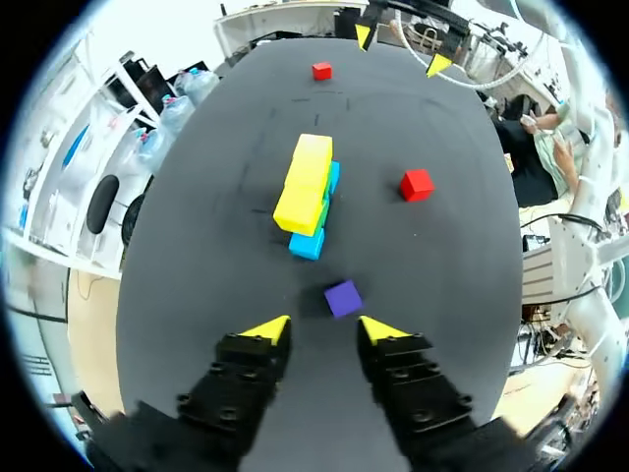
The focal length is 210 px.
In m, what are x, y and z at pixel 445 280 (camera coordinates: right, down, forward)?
(0.153, 0.050, 0.224)

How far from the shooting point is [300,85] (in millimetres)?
337

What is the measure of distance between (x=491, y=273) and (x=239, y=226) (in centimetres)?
35.8

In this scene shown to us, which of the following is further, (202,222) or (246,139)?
(246,139)

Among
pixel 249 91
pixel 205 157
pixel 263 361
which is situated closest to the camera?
pixel 263 361

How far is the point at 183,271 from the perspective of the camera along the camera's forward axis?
239 millimetres

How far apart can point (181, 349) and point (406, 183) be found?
380 millimetres

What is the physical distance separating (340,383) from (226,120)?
1.511 feet

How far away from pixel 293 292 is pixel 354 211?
0.398 feet

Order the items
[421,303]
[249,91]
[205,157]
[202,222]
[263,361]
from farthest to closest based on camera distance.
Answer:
[249,91]
[205,157]
[202,222]
[421,303]
[263,361]

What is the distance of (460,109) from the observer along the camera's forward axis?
0.314m

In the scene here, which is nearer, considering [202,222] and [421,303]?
[421,303]

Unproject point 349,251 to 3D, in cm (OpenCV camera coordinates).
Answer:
(3.0, 1.2, 24.0)

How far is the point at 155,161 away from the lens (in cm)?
90.4

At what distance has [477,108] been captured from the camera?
1.050ft

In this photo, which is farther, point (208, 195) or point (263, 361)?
point (208, 195)

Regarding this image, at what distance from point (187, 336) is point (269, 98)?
431mm

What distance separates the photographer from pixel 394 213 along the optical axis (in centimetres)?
25.0

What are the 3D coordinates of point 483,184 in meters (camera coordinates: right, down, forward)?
(0.265, -0.094, 0.261)

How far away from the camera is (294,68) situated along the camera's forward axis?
1.192ft

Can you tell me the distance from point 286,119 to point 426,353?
1.186ft

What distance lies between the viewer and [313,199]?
0.161m

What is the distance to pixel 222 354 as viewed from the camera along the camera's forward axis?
70 millimetres
